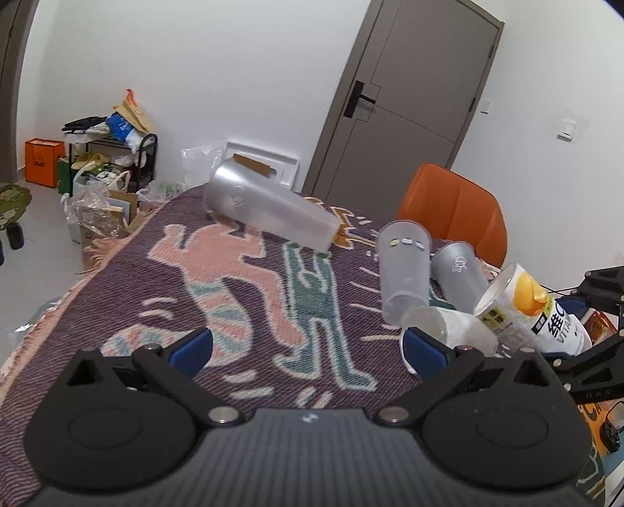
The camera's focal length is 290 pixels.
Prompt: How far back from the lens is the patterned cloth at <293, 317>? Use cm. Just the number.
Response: 28.6

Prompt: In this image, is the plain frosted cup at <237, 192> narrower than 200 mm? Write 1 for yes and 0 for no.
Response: 1

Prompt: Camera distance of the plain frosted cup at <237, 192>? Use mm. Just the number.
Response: 367

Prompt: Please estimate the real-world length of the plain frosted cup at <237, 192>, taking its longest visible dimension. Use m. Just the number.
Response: 0.183

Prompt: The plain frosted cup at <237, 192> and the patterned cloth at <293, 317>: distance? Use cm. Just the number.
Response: 18.5

